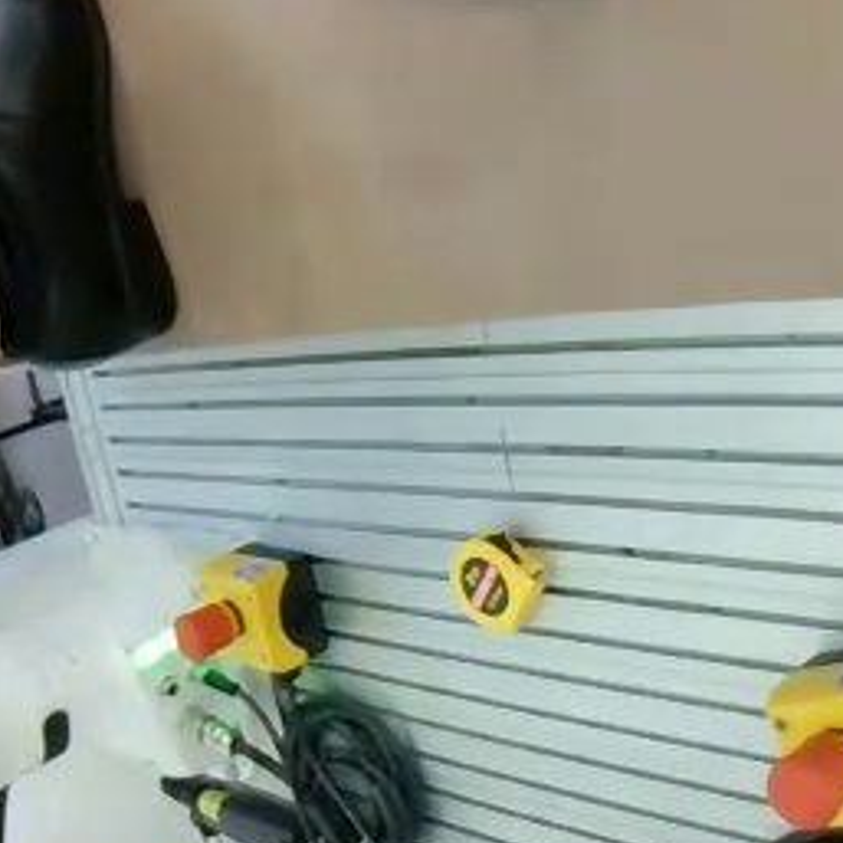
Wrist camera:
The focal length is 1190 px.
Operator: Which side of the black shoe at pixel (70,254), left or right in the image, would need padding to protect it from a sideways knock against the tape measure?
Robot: right
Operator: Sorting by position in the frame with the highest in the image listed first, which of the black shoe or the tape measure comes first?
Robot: the black shoe
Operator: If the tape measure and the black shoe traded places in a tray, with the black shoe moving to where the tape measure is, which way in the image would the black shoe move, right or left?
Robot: right
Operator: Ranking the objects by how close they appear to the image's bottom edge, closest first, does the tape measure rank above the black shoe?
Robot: yes
